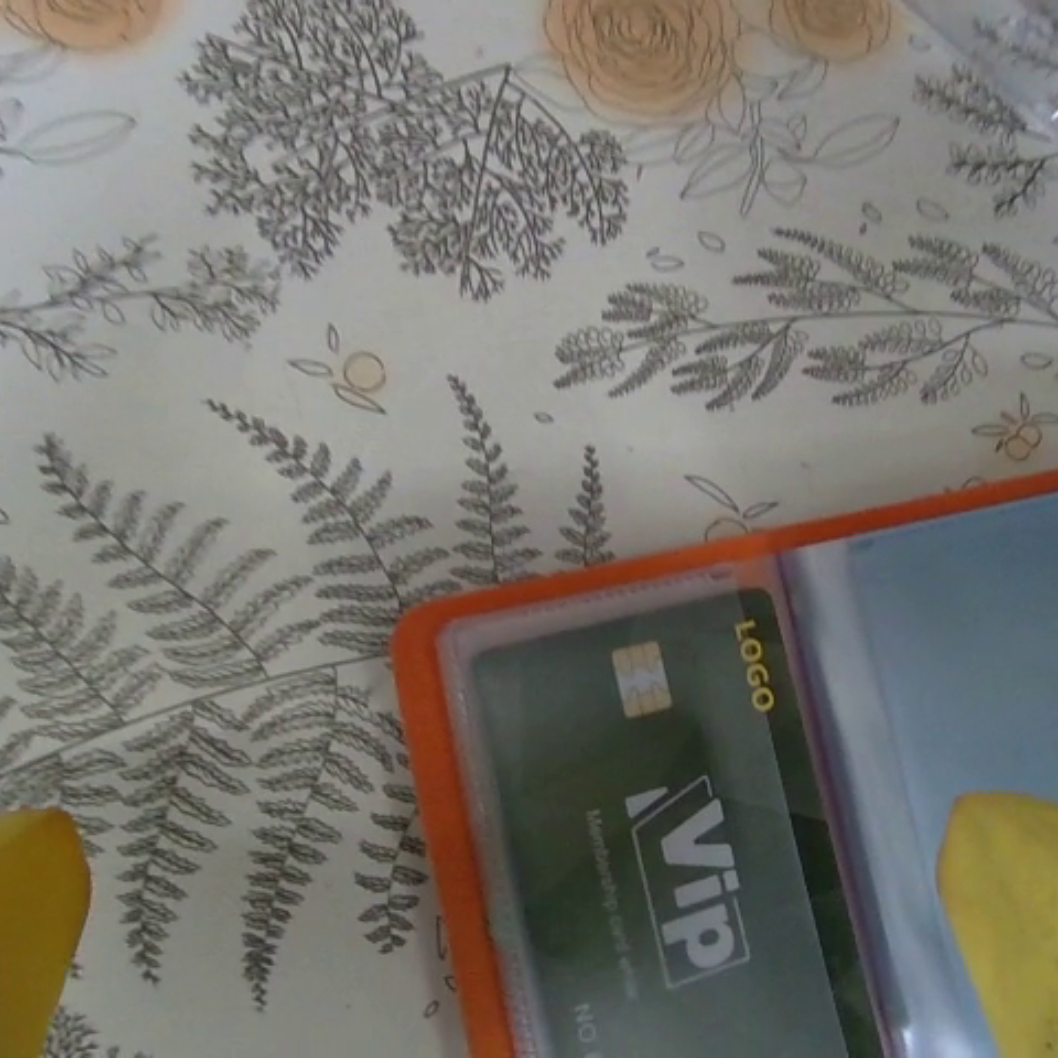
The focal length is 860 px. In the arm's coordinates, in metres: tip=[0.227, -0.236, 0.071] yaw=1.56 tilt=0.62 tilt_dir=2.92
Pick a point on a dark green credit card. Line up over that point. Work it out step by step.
Dark green credit card: pixel (679, 913)
Going straight down, the gripper lands at: (471, 791)
Error right in the picture ≈ 0.033 m
Error up in the picture ≈ -0.020 m
Picture right, in the arm's axes = (cos(yaw), sin(yaw)) = (cos(1.56), sin(1.56)) = (0.011, 1.000)
Picture up, in the arm's axes = (-sin(yaw), cos(yaw)) = (-1.000, 0.011)
Move = error right · picture right + error up · picture up = 0.033 · (0.011, 1.000) + (-0.020) · (-1.000, 0.011) = (0.020, 0.033) m
New position = tip + move = (0.227, -0.236) + (0.020, 0.033) = (0.247, -0.203) m
Length of the move = √(0.020² + 0.033²) = 0.039 m
Lined up before moving (within 0.02 m)? 0.039 ≥ 0.02, so no
